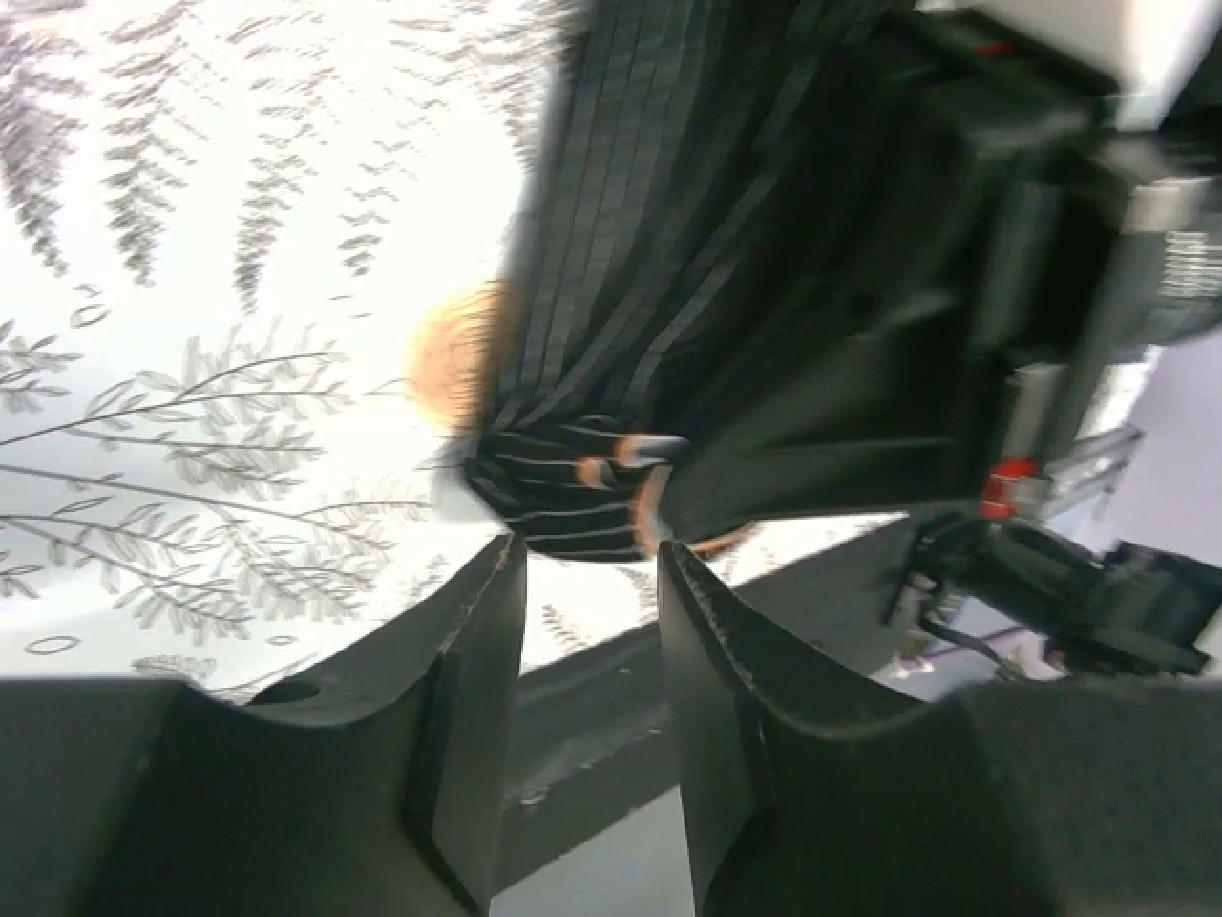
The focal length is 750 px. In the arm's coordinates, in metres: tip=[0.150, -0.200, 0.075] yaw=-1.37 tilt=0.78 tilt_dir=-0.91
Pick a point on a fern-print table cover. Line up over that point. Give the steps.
Fern-print table cover: pixel (252, 186)
Where the gripper would land: (439, 445)
Gap right in the image ≈ -0.031 m
Gap up in the image ≈ 0.065 m
Image right, in the arm's axes = (cos(yaw), sin(yaw)) = (cos(-1.37), sin(-1.37)) = (0.199, -0.980)
Image up, in the arm's axes = (-sin(yaw), cos(yaw)) = (0.980, 0.199)
Move = gap right × image right + gap up × image up = -0.031 × (0.199, -0.980) + 0.065 × (0.980, 0.199) = (0.058, 0.043) m
Goal = tip + move = (0.150, -0.200) + (0.058, 0.043) = (0.208, -0.157) m
Distance to move = √(0.058² + 0.043²) = 0.072 m
Lined up before the move (within 0.02 m)? 0.072 ≥ 0.02, so no
